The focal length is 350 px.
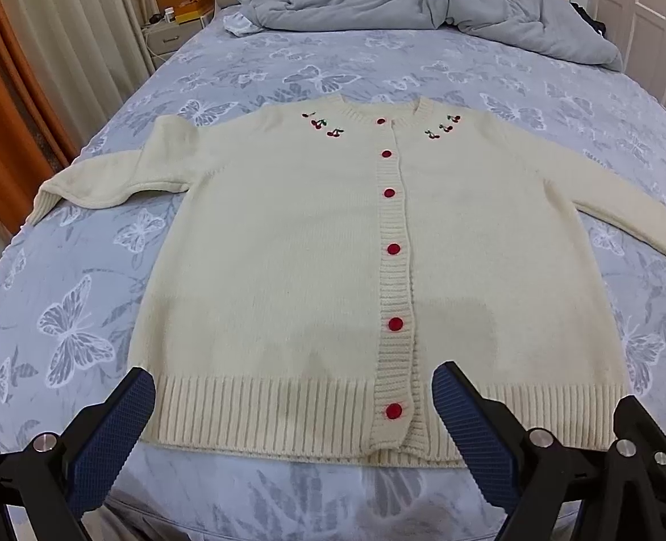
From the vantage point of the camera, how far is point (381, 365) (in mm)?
270

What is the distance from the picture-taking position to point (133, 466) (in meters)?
0.23

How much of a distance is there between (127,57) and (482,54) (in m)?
1.67

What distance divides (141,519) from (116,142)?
24.54 inches

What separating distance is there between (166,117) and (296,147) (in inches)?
8.22

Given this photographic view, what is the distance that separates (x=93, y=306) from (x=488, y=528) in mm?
444

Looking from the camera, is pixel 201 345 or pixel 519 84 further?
pixel 519 84

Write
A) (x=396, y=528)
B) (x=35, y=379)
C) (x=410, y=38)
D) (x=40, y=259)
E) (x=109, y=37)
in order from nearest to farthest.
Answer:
(x=396, y=528)
(x=35, y=379)
(x=40, y=259)
(x=410, y=38)
(x=109, y=37)

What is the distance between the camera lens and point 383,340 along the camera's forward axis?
0.928 ft

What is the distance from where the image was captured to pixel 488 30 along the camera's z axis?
842 millimetres

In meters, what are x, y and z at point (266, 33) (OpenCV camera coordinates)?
(-0.189, -0.752, 0.912)

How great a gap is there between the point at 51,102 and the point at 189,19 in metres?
0.90

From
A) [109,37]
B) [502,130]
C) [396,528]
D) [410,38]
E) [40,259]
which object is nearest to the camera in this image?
[396,528]

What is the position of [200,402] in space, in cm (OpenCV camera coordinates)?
(-10.5, 10.8, 25.6)

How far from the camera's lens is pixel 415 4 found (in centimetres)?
86.6

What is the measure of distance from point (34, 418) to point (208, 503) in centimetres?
21.4

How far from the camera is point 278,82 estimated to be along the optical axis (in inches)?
24.90

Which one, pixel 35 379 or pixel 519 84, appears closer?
pixel 35 379

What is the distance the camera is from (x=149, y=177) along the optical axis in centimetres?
40.2

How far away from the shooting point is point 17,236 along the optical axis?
0.43 metres

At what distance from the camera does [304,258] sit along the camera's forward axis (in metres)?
0.34

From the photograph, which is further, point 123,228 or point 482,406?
point 123,228

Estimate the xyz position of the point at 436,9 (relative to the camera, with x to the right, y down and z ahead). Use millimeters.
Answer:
(354, -813, 847)
